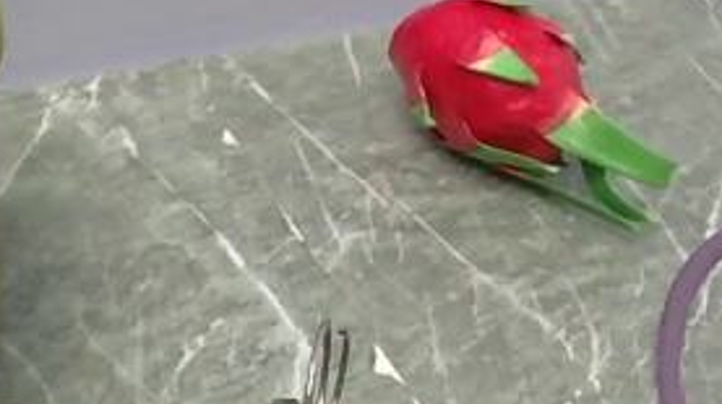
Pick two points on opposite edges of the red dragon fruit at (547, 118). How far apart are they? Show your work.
Actual size ≈ 15.9 cm
Opposite edges: (409, 15), (624, 176)
Size in the image = √((624 - 409)² + (176 - 15)²) = 269 px
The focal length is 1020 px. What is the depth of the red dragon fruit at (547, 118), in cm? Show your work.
Depth = focal length × actual size / size in the image = 1020 × 15.9 / 269 = 60.3 cm
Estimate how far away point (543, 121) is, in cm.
56.8
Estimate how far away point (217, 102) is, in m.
0.640
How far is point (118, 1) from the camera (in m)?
0.627
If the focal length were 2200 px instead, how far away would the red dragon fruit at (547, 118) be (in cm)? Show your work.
Depth = focal length × actual size / size in the image = 2200 × 15.9 / 269 = 130.0 cm
